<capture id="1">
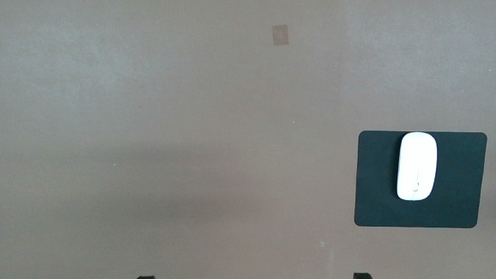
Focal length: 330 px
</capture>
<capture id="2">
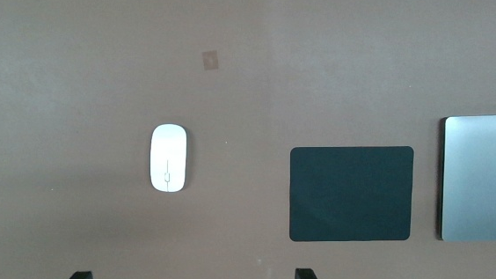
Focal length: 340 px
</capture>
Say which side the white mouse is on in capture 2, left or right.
Left
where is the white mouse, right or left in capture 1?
Right
